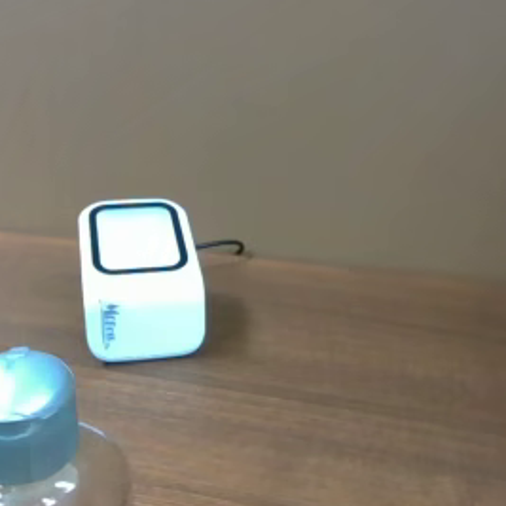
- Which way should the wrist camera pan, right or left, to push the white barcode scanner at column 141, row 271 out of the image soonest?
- Right.
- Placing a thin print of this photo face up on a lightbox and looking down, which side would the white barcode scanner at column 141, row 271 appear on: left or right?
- Left.
